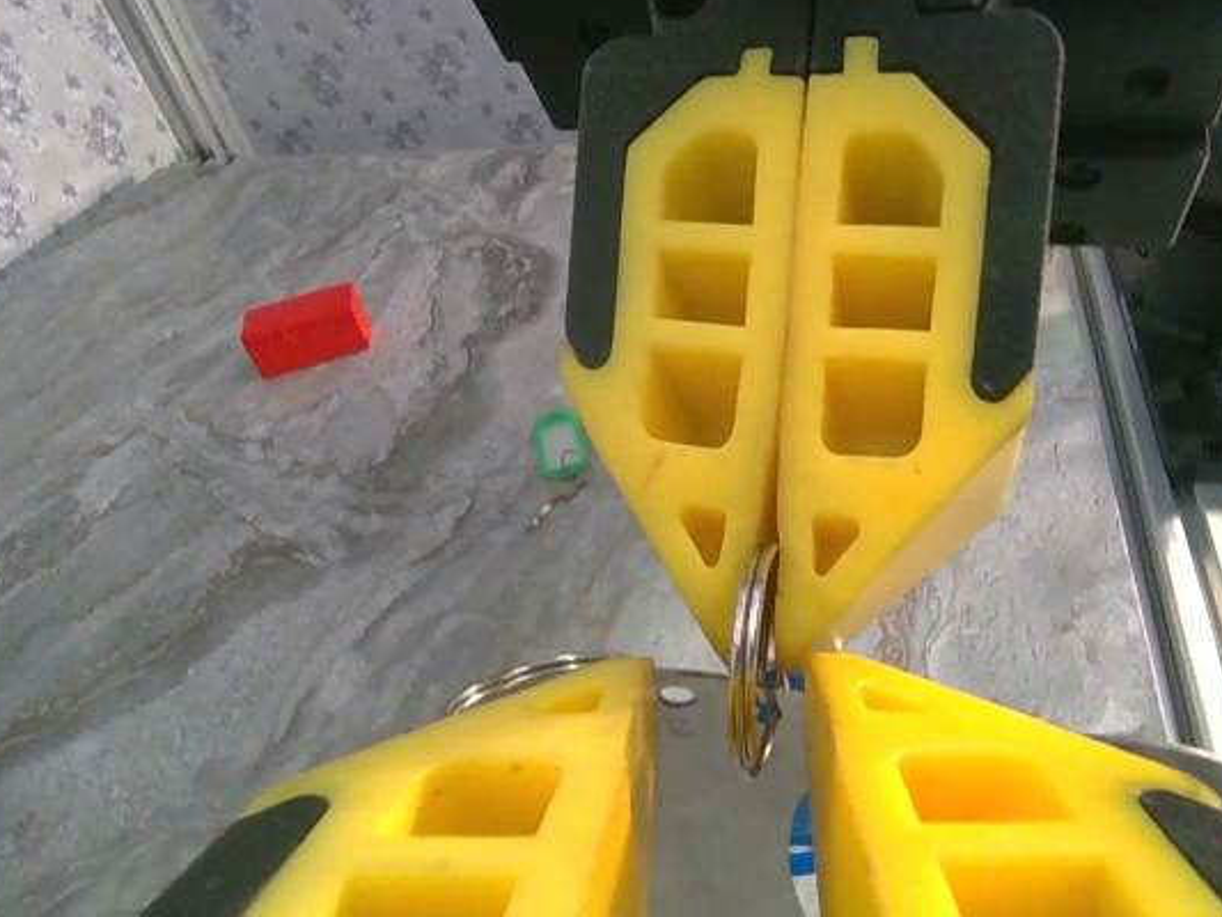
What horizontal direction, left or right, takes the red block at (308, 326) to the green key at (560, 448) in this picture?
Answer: right
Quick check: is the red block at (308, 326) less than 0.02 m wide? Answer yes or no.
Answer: no
